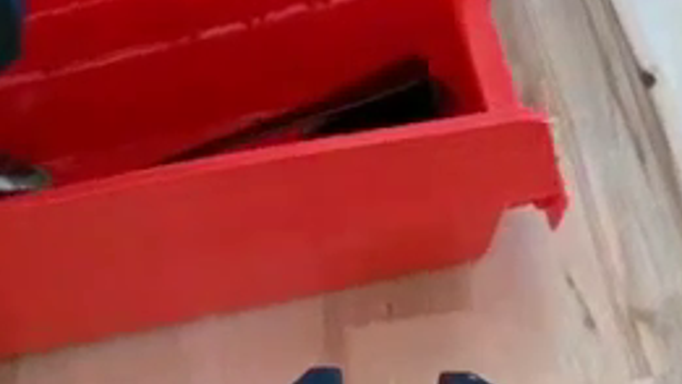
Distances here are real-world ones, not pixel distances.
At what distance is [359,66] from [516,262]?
94mm

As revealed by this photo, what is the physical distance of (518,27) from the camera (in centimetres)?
37.5

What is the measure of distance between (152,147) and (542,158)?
163 mm

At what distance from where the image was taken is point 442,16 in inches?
12.41

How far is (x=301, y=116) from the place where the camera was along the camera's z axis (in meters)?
0.325

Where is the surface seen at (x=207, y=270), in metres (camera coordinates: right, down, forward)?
(-0.042, 0.025, 0.261)

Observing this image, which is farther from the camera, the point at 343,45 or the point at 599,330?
the point at 343,45

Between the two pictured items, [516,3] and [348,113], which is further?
[516,3]

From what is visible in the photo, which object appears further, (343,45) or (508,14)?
(508,14)

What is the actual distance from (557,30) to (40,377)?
25.2cm

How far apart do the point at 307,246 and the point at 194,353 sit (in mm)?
65

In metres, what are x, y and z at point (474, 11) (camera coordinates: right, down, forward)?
(0.043, -0.058, 0.282)

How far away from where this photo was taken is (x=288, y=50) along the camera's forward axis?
31.7 cm

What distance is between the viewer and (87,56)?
30.5 cm

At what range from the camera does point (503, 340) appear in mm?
278

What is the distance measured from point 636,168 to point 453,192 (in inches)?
4.19

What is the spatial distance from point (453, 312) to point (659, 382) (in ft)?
0.225

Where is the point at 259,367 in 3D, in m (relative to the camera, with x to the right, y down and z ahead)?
(-0.028, 0.060, 0.285)

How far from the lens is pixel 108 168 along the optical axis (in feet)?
1.090

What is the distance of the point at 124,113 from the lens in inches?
12.74

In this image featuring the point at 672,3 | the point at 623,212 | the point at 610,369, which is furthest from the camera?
the point at 672,3

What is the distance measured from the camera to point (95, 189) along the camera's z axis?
0.690 feet

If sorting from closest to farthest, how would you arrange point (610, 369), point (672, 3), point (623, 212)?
point (610, 369) < point (623, 212) < point (672, 3)
